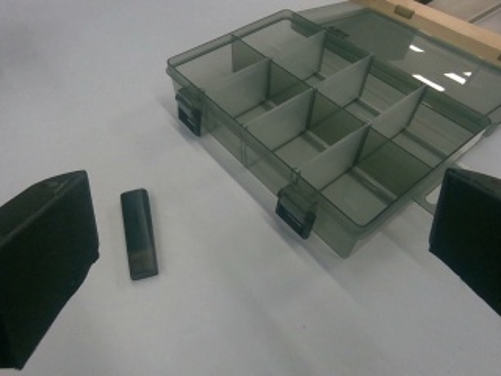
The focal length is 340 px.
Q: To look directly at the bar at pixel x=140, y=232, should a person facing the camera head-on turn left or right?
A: Right.
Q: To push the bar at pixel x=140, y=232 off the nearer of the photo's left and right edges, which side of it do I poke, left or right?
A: Right.
